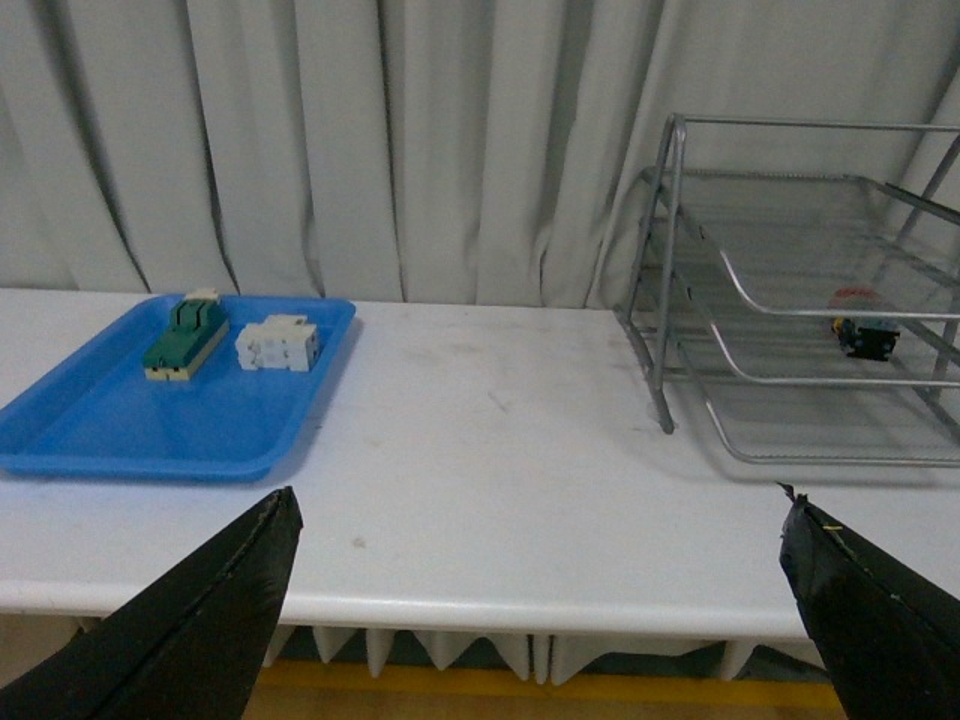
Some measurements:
For the green switch block versus the blue plastic tray, the deeper object is the green switch block.
A gripper closing on the white blocky component needs an opening of about 0.083 m.
The distance from the camera to the white blocky component comes out to 0.628 m.
